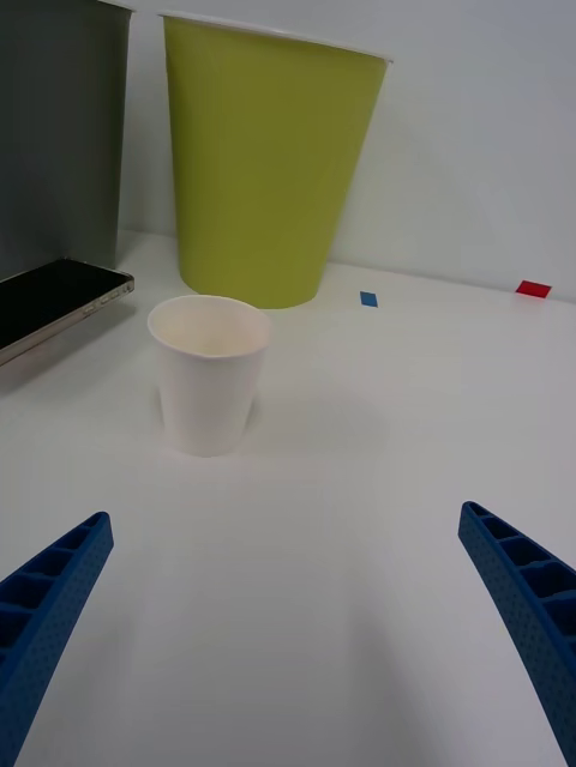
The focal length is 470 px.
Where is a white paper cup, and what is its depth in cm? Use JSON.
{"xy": [209, 363], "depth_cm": 24.7}
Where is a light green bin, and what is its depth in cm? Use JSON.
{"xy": [264, 152], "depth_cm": 38.4}
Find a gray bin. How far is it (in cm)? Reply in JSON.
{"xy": [63, 84], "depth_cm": 34.7}
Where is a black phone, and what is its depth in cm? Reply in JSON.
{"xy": [29, 309], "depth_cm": 33.7}
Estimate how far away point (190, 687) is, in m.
0.191
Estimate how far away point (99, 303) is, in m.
0.370
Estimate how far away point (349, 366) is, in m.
0.418
